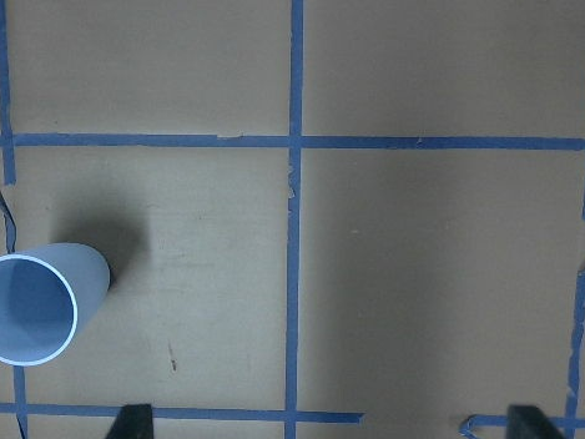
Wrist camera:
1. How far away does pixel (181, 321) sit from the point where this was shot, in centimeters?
I'd estimate 49.8cm.
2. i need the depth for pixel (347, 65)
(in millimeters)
464mm, roughly.
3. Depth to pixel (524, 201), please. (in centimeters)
The depth is 47.7cm.
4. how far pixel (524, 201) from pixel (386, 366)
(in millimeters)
180mm
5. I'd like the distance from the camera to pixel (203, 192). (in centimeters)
Depth: 48.1cm.
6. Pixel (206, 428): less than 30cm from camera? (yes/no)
no
